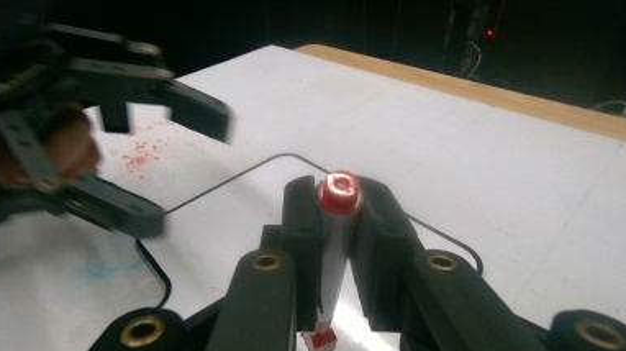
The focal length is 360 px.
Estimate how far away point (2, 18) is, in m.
0.158
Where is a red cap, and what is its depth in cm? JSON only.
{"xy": [340, 187], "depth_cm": 9.2}
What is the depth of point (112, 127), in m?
0.224
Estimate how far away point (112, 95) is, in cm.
20.7
